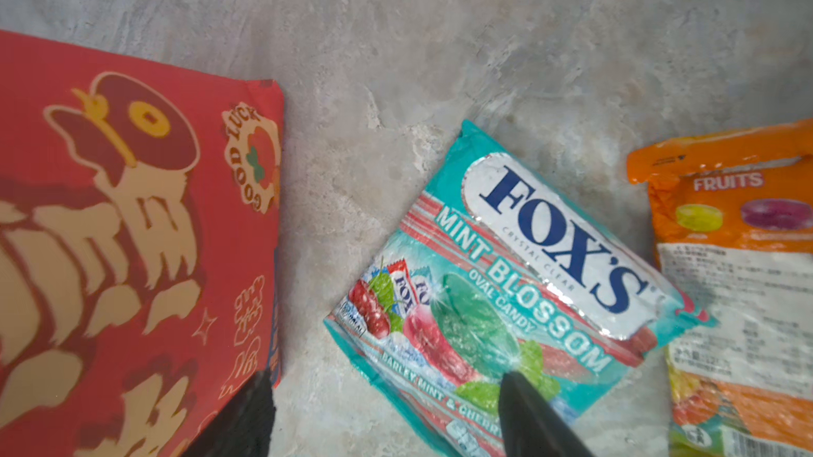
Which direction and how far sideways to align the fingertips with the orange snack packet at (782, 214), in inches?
Should be 5.9 in to the right.

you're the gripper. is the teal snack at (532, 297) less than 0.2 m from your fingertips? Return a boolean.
True

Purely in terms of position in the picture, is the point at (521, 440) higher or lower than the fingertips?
In the picture, the point at (521, 440) appears lower than the fingertips.

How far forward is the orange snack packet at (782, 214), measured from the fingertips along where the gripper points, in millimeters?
The orange snack packet at (782, 214) is 49 mm ahead.

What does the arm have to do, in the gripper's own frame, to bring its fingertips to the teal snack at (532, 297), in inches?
Measured from the fingertips in the end effector's frame, the teal snack at (532, 297) lies 2.8 in to the right, 1.1 in down and 2.5 in forward.

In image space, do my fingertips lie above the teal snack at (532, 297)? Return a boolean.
False.

